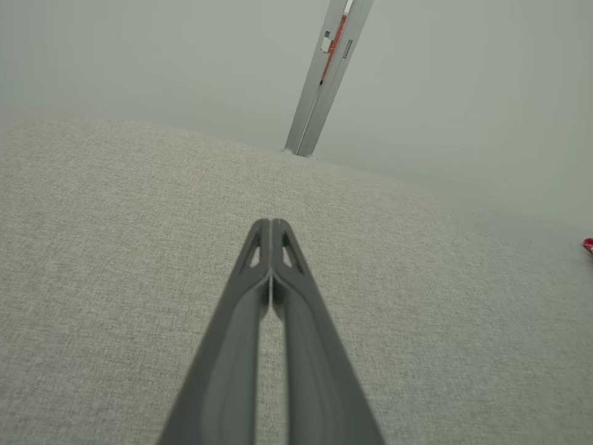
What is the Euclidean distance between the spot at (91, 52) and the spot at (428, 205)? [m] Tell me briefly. Around 0.693 m.
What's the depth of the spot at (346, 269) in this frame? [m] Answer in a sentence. The camera is 0.259 m from the spot at (346, 269).
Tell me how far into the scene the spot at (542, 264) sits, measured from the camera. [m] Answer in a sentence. It's 0.382 m away.
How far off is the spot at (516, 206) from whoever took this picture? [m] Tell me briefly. Roughly 0.901 m from the viewpoint.
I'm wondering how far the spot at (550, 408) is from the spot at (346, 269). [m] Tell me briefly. 0.168 m or so.
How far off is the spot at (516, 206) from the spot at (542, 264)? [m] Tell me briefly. About 0.618 m, straight-line.
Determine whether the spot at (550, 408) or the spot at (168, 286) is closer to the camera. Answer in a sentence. Pretty sure it's the spot at (168, 286).
